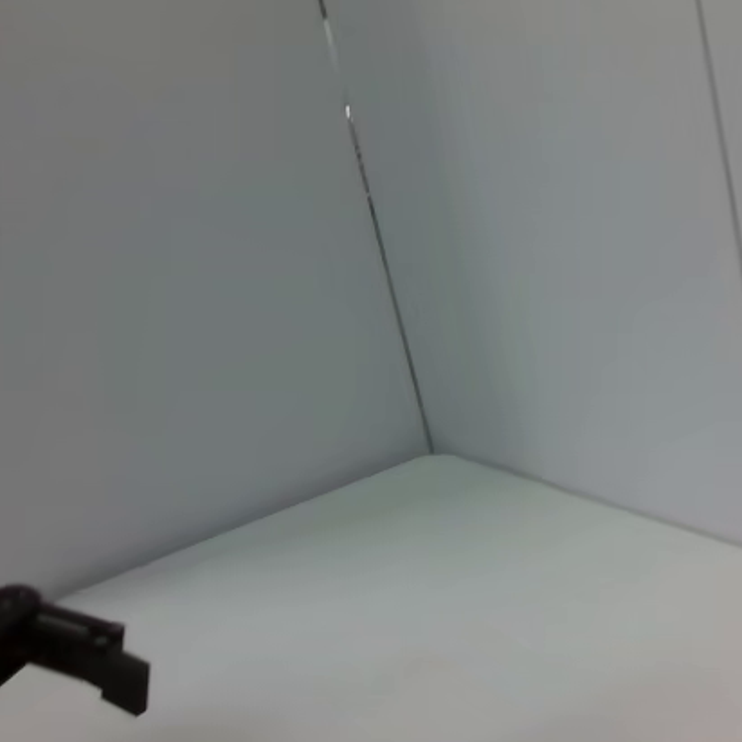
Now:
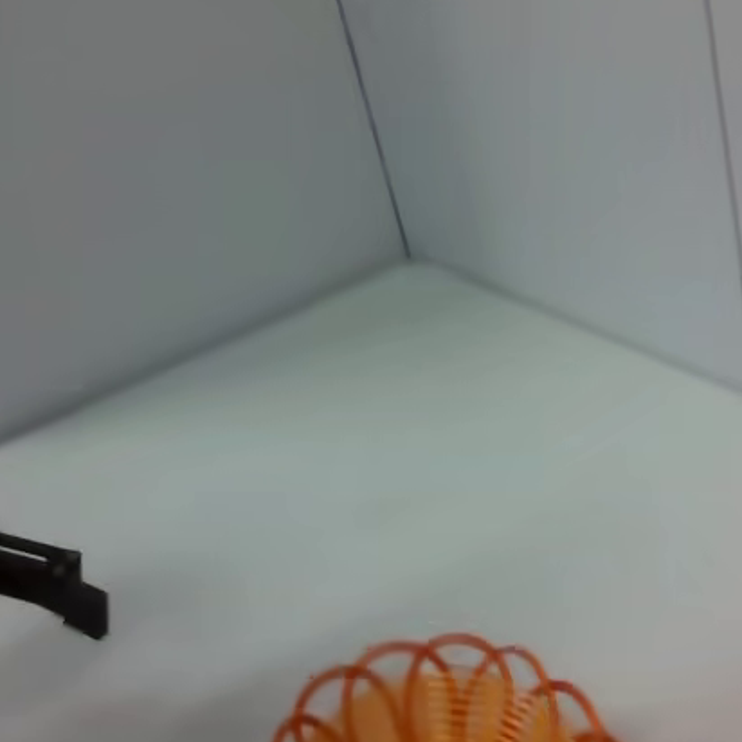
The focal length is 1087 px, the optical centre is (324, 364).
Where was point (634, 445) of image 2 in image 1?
[672, 606]
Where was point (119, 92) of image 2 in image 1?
[164, 273]
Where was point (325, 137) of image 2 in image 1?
[353, 328]
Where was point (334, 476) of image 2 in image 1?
[360, 636]
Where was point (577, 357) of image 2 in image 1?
[606, 530]
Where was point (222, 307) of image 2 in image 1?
[245, 487]
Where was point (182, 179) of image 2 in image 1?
[216, 358]
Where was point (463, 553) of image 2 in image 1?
[500, 704]
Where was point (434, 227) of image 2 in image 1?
[458, 416]
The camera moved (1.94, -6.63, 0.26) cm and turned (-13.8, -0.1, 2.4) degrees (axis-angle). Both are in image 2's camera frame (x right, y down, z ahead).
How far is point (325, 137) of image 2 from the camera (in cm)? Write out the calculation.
In image 1: (353, 328)
Lens distortion: small
With the camera's turn undone = (353, 328) rotated by (13.8, 0.1, -2.4) degrees = (349, 57)
Disparity in y = 57 - 137 = -80 px
Pixels from centre = 57 - 364 = -307 px
Depth = (focal length × move down - pixels from centre × move ahead) / disparity = (1087 × (-6.63) - (-307) × 0.26) / (-80) = (-7206.81 - (-79.82)) / (-80) = -7126.99 / (-80) = 89.1 cm
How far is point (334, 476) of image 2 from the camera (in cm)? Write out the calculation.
In image 1: (360, 636)
Lens distortion: small
With the camera's turn undone = (360, 636) rotated by (13.8, 0.1, -2.4) degrees = (366, 367)
Disparity in y = 367 - 476 = -109 px
Pixels from centre = 367 - 364 = 3 px
Depth = (focal length × move down - pixels from centre × move ahead) / disparity = (1087 × (-6.63) - 3 × 0.26) / (-109) = (-7206.81 - 0.78) / (-109) = -7207.59 / (-109) = 66.1 cm
